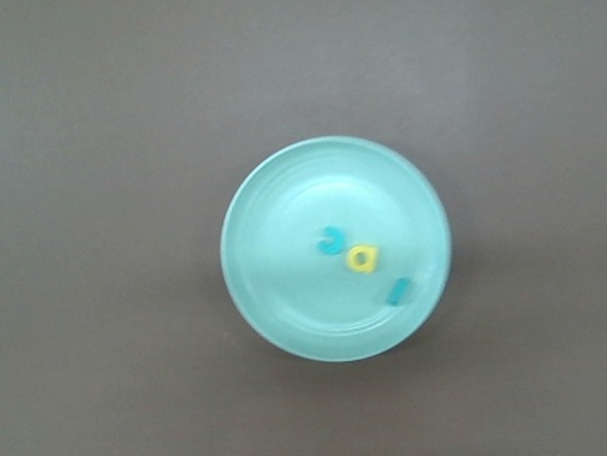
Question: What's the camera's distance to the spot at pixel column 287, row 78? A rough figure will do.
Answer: ~49 centimetres

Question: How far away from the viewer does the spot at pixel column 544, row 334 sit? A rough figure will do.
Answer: ~49 centimetres

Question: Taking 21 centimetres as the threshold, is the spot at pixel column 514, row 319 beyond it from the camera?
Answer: yes

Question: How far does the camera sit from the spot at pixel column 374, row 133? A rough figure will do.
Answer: ~49 centimetres

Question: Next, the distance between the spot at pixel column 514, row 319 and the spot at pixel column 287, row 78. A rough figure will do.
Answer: ~30 centimetres

